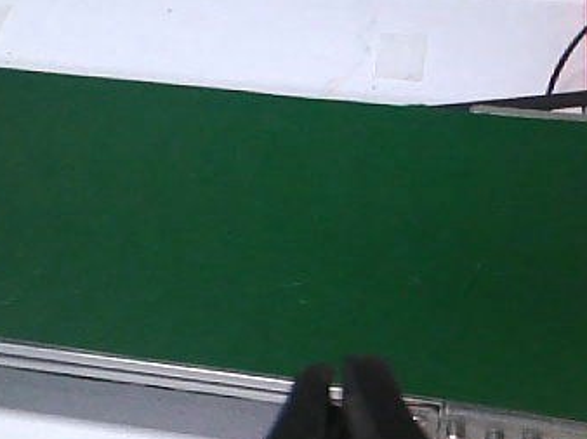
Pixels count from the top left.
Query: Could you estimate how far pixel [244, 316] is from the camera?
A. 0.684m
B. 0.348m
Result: B. 0.348m
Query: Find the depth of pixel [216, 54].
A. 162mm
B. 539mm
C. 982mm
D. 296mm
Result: B. 539mm
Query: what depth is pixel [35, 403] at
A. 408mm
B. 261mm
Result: A. 408mm
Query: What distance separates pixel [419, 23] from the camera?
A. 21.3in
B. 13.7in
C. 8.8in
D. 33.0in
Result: A. 21.3in
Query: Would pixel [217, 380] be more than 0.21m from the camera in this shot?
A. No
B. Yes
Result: B. Yes
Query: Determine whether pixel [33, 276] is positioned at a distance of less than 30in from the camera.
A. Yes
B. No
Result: A. Yes
